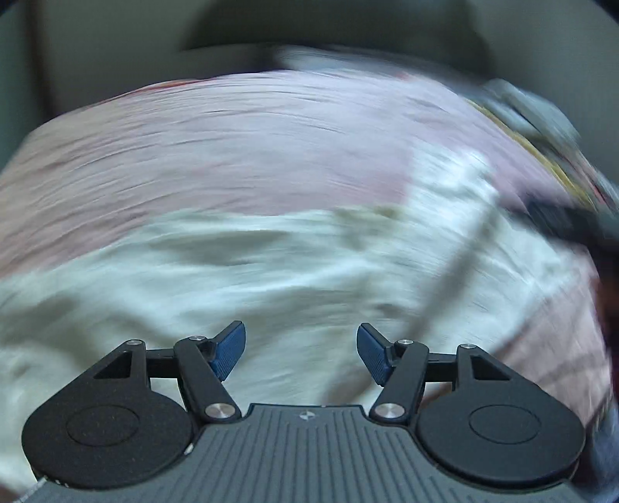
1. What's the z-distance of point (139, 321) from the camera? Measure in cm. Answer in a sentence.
Along the camera's viewing axis, point (139, 321) is 21 cm out.
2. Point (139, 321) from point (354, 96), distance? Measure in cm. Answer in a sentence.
The direct distance between point (139, 321) and point (354, 96) works out to 61 cm.
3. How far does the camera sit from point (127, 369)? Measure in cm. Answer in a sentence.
The z-distance from the camera to point (127, 369) is 8 cm.
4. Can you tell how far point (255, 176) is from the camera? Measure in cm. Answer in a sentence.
Relative to the camera, point (255, 176) sits at a depth of 35 cm.
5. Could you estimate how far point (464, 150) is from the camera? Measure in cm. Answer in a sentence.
The z-distance from the camera to point (464, 150) is 48 cm.
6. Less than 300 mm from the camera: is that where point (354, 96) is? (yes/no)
No.
